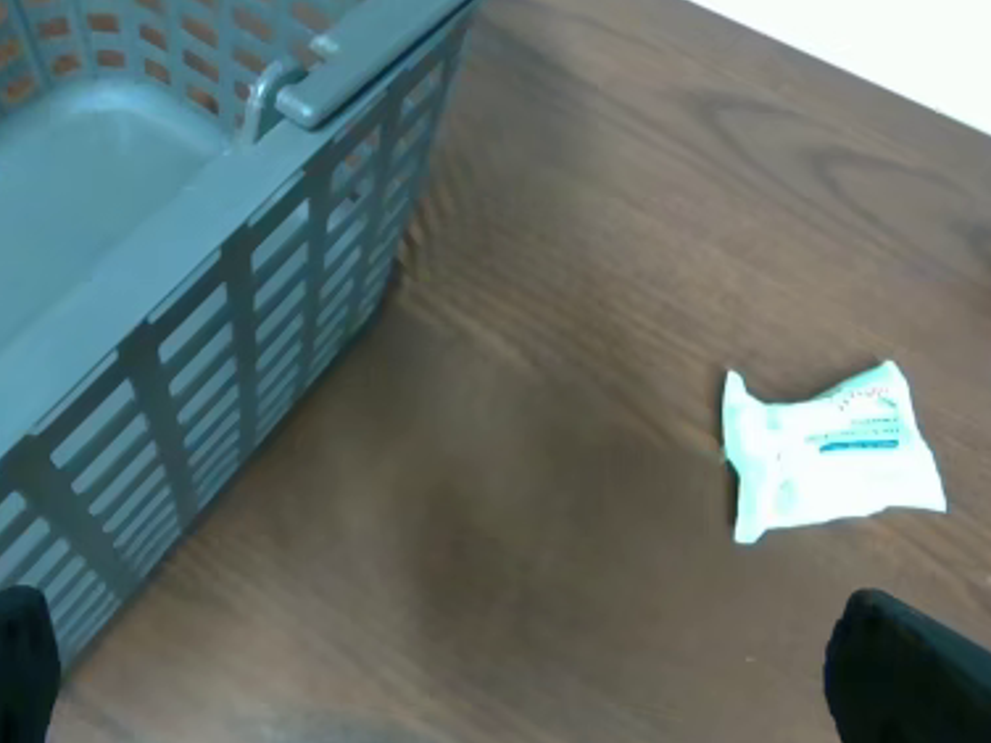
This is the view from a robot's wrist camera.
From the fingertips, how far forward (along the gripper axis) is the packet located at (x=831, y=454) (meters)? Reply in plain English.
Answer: I'd say 0.292 meters.
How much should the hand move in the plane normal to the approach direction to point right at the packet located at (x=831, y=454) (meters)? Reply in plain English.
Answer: Go 0.200 meters to the right and 0.172 meters down.
